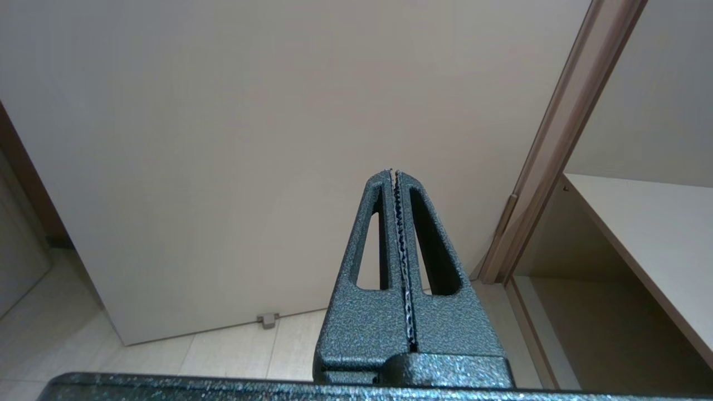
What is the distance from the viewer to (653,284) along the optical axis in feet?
1.752

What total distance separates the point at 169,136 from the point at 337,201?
1.064ft

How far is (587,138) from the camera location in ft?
2.417

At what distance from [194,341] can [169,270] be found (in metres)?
0.216

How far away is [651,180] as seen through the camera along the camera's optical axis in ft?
2.621

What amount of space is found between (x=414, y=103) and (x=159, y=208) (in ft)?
1.616

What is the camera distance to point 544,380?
83.5 cm

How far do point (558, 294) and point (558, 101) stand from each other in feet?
1.844

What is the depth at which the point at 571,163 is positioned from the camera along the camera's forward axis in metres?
0.779

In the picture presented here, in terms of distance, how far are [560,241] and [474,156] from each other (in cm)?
39.7

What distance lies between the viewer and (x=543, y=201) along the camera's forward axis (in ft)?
2.802

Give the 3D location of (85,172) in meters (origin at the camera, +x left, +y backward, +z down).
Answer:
(0.442, -0.569, -0.046)

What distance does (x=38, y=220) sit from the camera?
96.2cm

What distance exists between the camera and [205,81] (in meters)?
0.536

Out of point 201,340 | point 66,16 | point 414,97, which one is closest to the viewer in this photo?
point 66,16

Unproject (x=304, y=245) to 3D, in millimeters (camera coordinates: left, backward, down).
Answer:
(121, -778, 95)

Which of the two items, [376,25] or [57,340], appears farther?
[57,340]

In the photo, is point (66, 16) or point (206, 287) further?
point (206, 287)

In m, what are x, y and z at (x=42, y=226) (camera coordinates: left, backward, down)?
(0.878, -0.974, 0.070)

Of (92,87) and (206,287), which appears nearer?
(92,87)

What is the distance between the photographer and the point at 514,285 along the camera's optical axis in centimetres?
102.4

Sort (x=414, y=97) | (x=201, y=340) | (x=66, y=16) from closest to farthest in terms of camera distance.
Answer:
(x=66, y=16), (x=414, y=97), (x=201, y=340)

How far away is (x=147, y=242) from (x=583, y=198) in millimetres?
857
